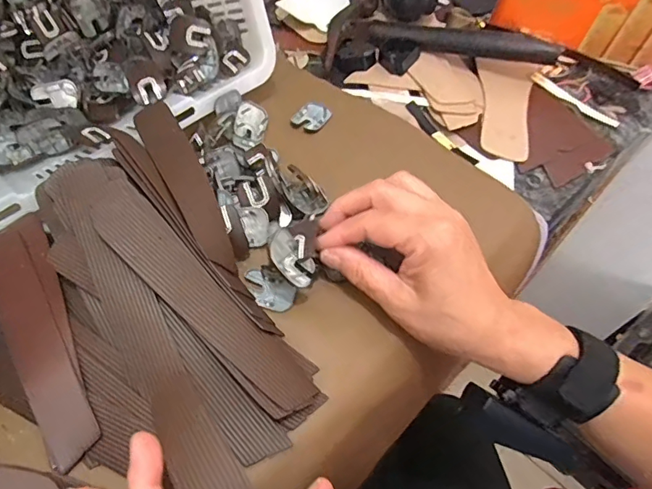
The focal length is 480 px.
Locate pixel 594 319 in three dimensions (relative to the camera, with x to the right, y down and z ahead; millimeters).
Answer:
(513, 153, 1011)

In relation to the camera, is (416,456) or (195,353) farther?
(416,456)

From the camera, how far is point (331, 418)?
11.65 inches

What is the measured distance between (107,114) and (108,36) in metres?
0.079

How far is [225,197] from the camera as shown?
35.5 centimetres

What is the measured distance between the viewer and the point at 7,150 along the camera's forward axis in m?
0.369

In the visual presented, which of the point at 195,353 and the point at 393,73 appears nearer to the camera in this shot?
the point at 195,353

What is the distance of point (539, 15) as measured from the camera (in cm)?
58.5

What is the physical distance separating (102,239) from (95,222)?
0.012 metres

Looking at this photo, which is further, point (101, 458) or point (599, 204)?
point (599, 204)

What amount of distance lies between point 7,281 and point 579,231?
94.7 centimetres

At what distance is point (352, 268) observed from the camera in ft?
1.048

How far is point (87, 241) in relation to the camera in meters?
0.286

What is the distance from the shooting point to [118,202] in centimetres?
29.6

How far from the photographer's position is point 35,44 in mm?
437

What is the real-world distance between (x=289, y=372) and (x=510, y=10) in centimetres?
50.8

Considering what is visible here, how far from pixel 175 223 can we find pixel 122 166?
0.057 metres

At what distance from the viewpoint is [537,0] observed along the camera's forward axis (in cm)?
57.4

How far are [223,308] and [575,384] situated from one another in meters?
0.208

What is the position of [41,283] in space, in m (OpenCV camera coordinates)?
(-0.193, 0.026, 0.298)

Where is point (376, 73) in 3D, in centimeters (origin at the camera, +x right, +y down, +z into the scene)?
(4.9, -17.8, 53.8)

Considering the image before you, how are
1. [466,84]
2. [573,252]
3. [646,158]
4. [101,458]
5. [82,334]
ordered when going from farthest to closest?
[573,252] > [646,158] > [466,84] > [82,334] > [101,458]

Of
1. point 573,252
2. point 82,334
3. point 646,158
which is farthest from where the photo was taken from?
point 573,252
